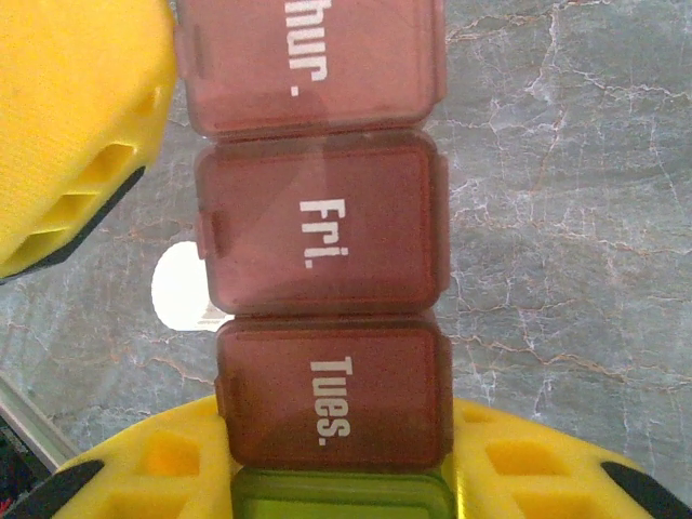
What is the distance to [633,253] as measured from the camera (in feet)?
0.59

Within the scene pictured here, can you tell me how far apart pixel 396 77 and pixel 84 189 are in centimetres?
6.1

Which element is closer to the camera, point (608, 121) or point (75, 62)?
point (75, 62)

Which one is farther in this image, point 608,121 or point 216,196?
point 608,121

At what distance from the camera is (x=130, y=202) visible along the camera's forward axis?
35.5 cm

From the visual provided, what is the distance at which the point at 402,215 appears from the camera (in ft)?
0.21

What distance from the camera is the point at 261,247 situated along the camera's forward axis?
0.07 metres

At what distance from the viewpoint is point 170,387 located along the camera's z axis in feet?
1.00

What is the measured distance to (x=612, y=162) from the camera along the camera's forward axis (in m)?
0.19

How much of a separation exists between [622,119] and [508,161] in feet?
0.17

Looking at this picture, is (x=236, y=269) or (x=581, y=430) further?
(x=581, y=430)

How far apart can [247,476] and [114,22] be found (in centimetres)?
7.5

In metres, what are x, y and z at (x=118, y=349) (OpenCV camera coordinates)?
(-0.188, 0.076, 0.339)

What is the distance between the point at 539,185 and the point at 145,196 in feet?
0.97

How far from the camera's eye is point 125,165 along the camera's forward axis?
0.272 ft

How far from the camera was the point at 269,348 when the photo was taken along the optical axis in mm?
70

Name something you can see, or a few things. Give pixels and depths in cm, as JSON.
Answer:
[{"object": "containers", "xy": [324, 254], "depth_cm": 6.6}]

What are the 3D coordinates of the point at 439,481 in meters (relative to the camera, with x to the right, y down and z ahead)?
(0.015, 0.038, 0.070)
